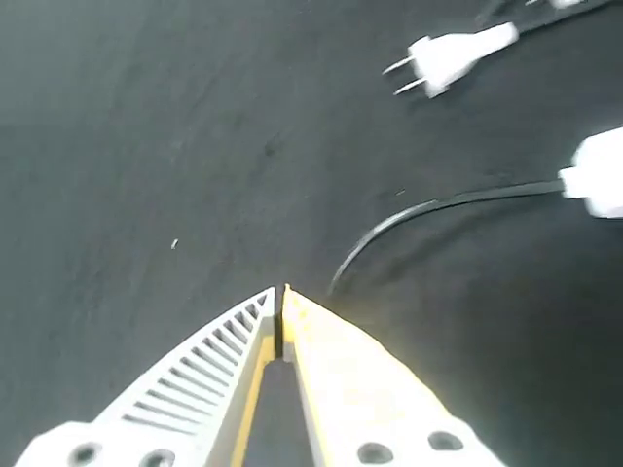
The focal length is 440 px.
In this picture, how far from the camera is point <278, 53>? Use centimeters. Depth: 22.6 centimeters.
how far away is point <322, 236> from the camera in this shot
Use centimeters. Its depth is about 19.8 centimeters.
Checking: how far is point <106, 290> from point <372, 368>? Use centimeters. Roughly 17.3 centimeters in a straight line.
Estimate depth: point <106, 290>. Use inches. Maybe 8.8 inches.
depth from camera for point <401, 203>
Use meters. Looks like 0.191 meters.
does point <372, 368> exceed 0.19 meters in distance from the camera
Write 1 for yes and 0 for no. 0
